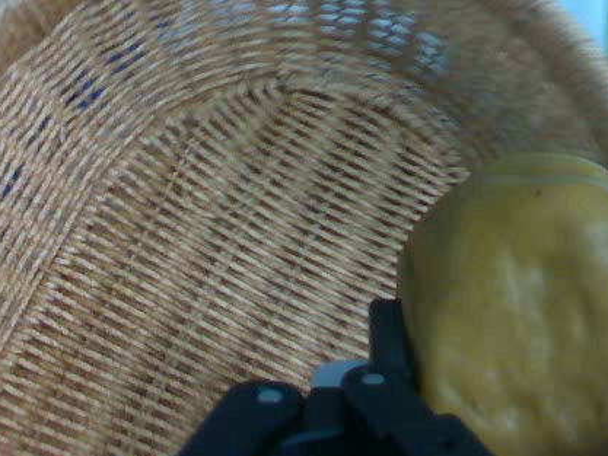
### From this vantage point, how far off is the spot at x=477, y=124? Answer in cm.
Around 35.8 centimeters.

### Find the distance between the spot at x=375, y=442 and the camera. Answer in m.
Around 0.120 meters.

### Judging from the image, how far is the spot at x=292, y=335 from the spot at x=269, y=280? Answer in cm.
Around 2.4 centimeters.

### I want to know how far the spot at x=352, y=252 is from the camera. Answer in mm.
Around 359 millimeters.

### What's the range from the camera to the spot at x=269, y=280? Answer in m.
Around 0.357 meters.

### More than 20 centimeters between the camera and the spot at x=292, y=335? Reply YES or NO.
YES.

